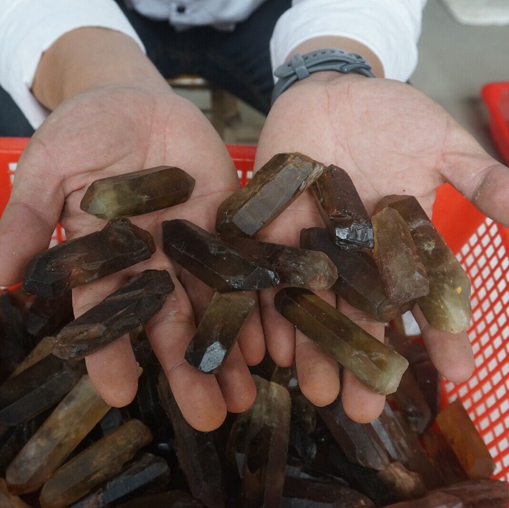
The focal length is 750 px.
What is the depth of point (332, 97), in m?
0.42
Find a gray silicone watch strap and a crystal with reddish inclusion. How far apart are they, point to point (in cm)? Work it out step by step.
Gray silicone watch strap: pixel (317, 65), depth ≈ 45.4 cm
Crystal with reddish inclusion: pixel (437, 268), depth ≈ 36.3 cm
Offset across the image ≈ 13.2 cm
Depth offset = 45.4 − 36.3 = 9.1 cm
Total distance = √(offset across the image² + depth offset²) = √(13.2² + 9.1²) = 16.0 cm
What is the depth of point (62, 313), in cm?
42.7
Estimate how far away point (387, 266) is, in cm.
35.4
